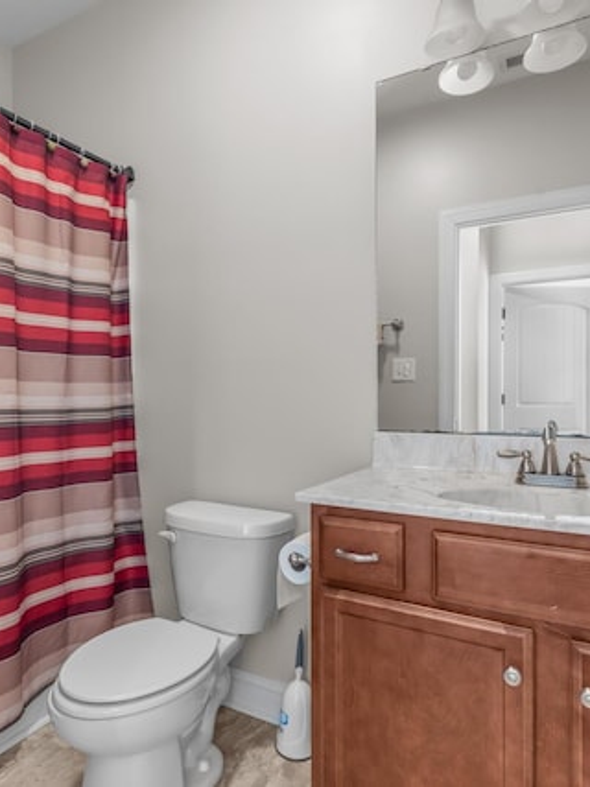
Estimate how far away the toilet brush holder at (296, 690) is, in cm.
173.3
